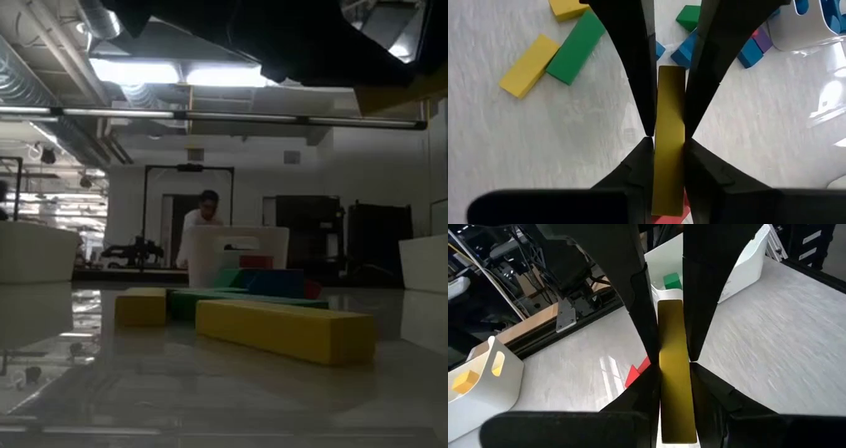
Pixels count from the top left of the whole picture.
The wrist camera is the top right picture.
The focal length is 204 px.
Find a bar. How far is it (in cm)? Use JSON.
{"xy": [671, 93], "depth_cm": 10.7}
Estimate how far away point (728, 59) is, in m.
0.082
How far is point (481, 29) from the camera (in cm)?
23.1
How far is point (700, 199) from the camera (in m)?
0.077
